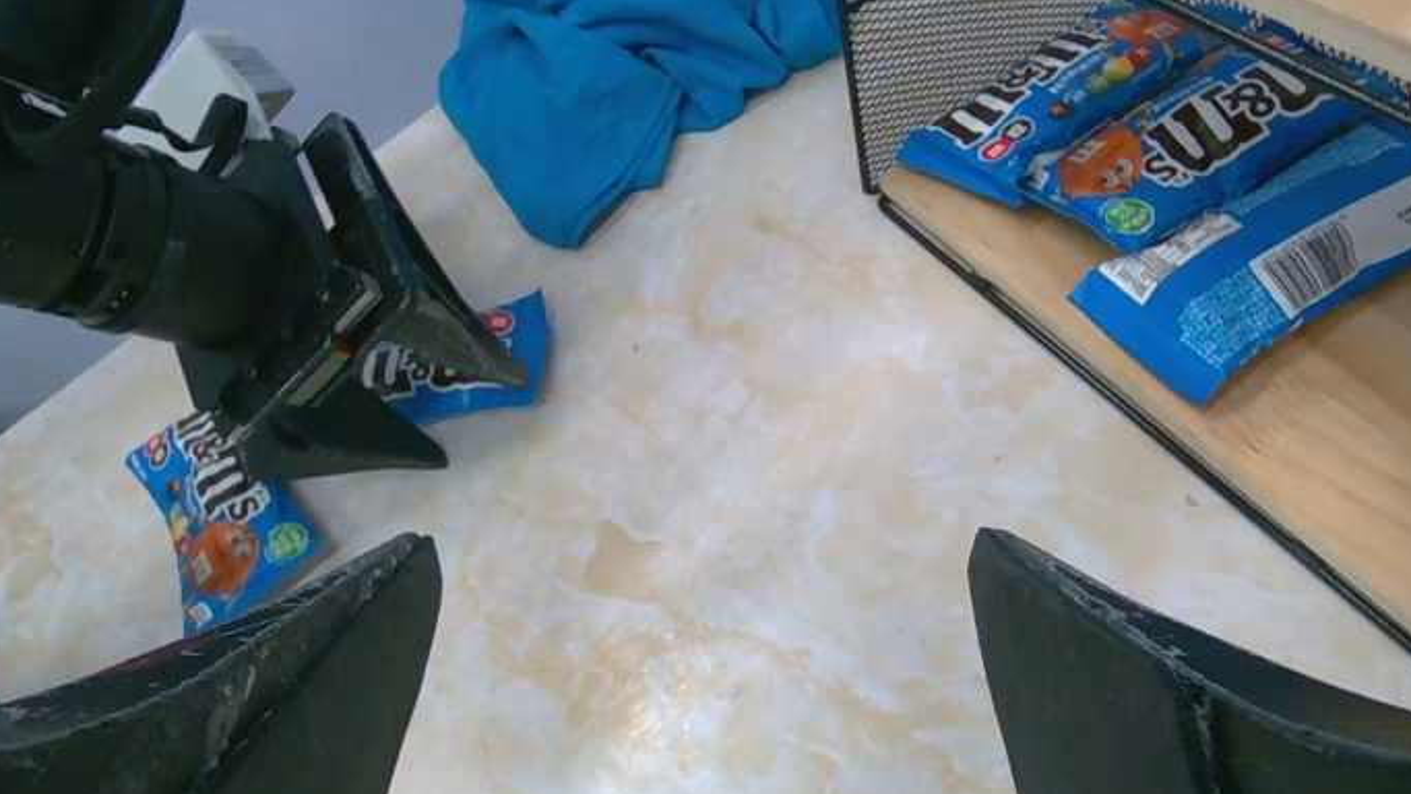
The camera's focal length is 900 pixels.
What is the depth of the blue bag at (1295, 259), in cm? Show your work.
Actual span ≈ 4.7 cm
Edge pixels: (1257, 192), (1326, 312)
Apparent span = √((1326 − 1257)² + (312 − 192)²) = 138 px
Distance from the camera = focal length × actual span / apparent span = 900 × 4.7 / 138 = 30.7 cm
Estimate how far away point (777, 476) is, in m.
0.342
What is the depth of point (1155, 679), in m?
0.088
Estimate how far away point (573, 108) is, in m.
0.423
